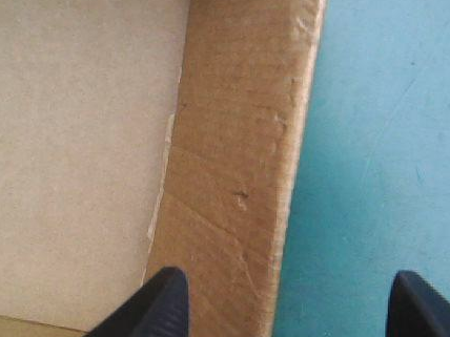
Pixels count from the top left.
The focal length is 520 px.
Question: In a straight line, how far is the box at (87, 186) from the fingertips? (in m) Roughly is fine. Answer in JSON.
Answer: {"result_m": 0.16}

